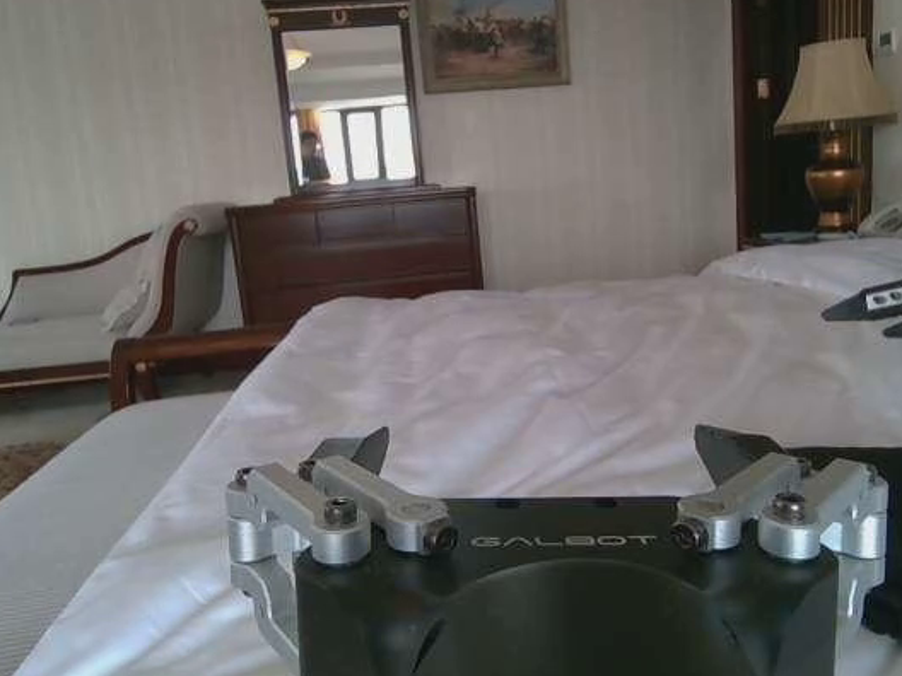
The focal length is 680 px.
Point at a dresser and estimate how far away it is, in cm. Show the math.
Location: (308, 251)
Endpoints: (235, 268), (477, 229)
Span in the image = √((477 - 235)² + (268 - 229)²) = 245 px
True span ≈ 114.7 cm
Distance from the camera = focal length · true span / span in the image = 680 · 114.7 / 245 = 318.4 cm
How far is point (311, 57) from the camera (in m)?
3.468
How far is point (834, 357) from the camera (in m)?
0.972
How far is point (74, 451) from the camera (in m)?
1.340
